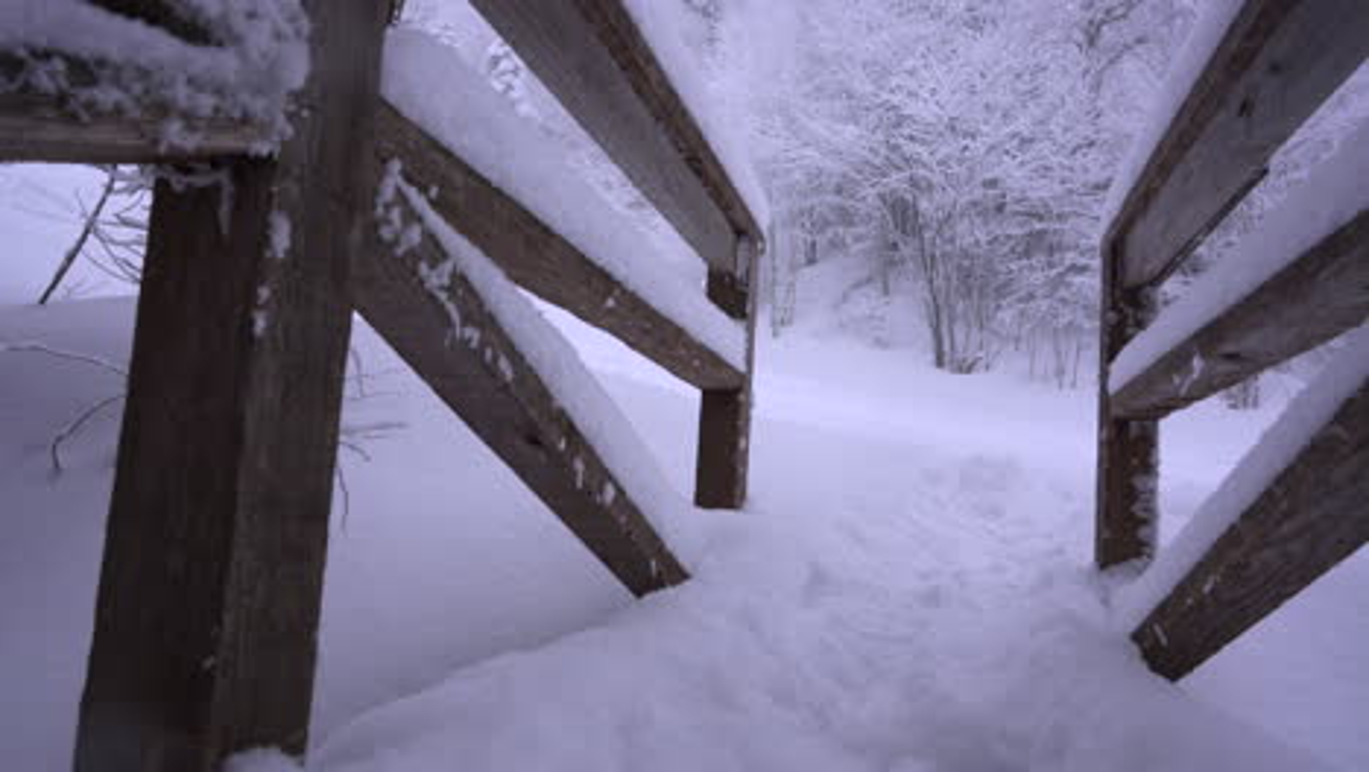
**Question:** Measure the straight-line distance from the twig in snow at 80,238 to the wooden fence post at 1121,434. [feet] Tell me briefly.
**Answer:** About 9.7 ft.

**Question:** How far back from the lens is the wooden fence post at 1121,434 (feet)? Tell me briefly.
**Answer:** 7.2 ft.

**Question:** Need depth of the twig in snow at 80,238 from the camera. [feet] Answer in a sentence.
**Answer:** It's about 8.0 ft away.

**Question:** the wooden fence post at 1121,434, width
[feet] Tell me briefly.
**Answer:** Somewhere near 0.5 ft.

